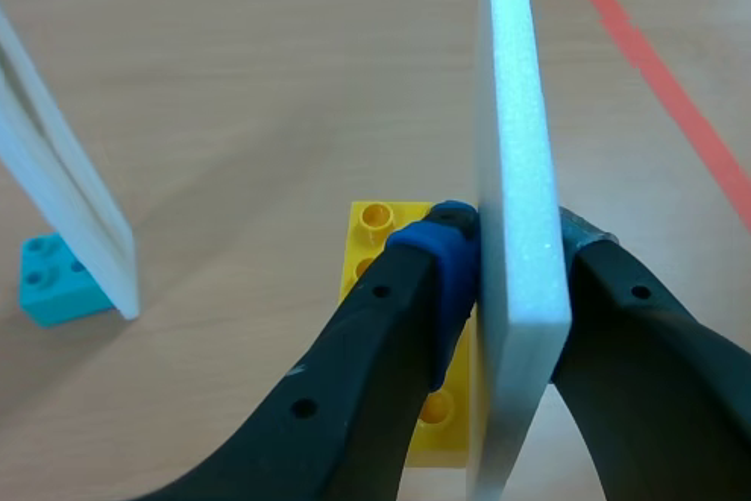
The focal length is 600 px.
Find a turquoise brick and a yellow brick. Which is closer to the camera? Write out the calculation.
Turquoise brick: at (55, 277), depth ≈ 23.0 cm
Yellow brick: at (439, 436), depth ≈ 12.9 cm
Depths: 12.9 < 23.0
Answer: yellow brick
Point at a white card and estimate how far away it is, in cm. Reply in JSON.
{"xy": [515, 190], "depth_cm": 8.2}
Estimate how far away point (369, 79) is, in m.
0.346
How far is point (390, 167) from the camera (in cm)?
30.5
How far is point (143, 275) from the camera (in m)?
0.256
